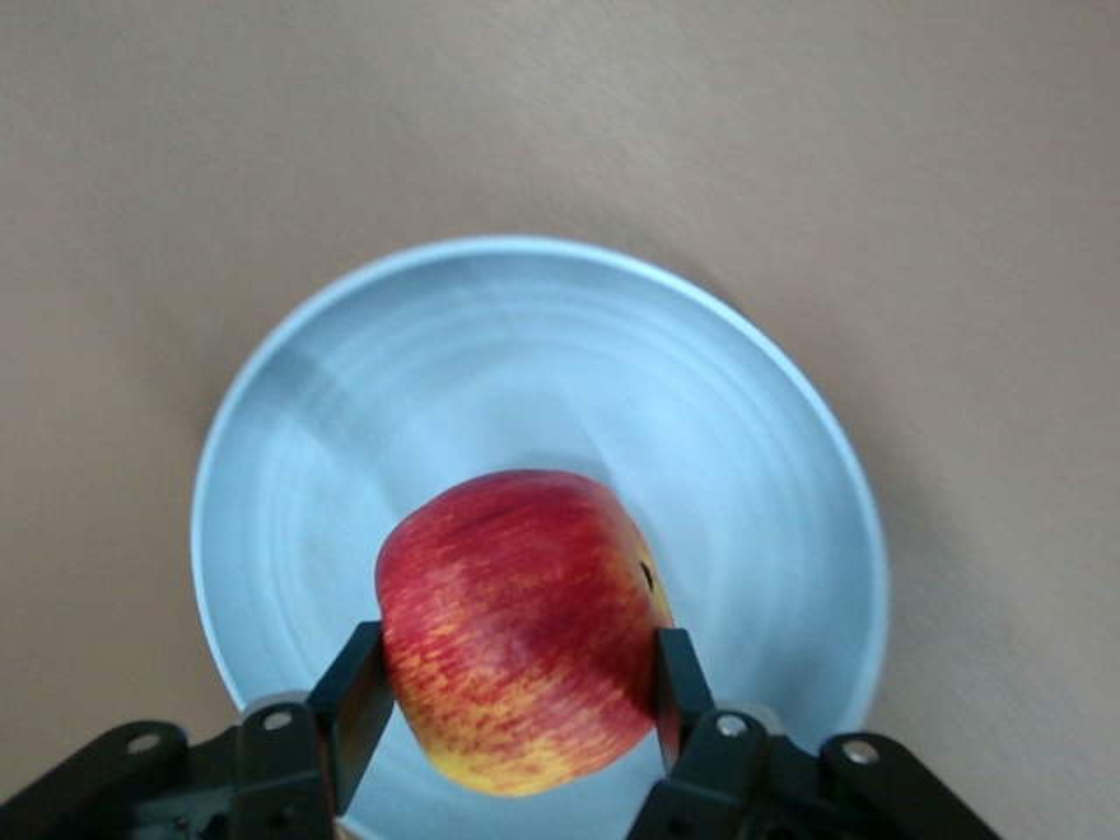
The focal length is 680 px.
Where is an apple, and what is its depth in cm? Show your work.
Pixel: (522, 595)
Endpoints: (469, 480), (579, 777)
Span in the image = √((579 − 469)² + (777 − 480)²) = 317 px
Physical span ≈ 6.7 cm
Distance from the camera = focal length × physical span / span in the image = 680 × 6.7 / 317 = 14.4 cm
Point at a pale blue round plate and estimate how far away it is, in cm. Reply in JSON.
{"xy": [457, 359], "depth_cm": 20.2}
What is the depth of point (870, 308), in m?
0.190
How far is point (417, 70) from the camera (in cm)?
19.5
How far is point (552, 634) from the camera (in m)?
0.133
